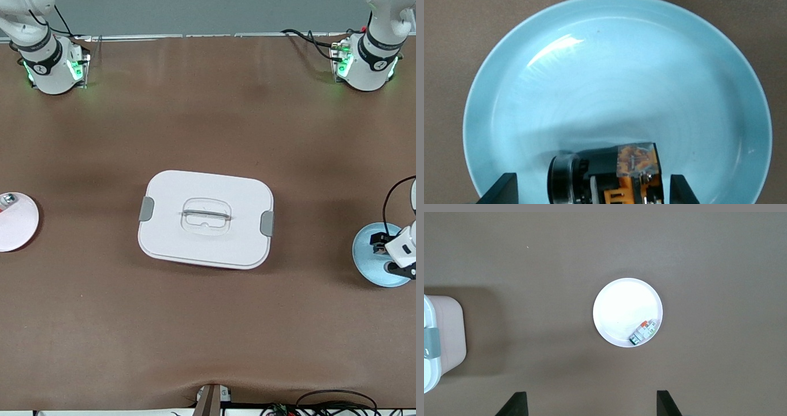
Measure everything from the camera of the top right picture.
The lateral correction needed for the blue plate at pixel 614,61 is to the right.
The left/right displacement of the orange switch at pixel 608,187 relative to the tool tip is 0.9 centimetres to the right.
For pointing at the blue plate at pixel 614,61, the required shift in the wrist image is up.
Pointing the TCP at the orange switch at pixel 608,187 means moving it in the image up.
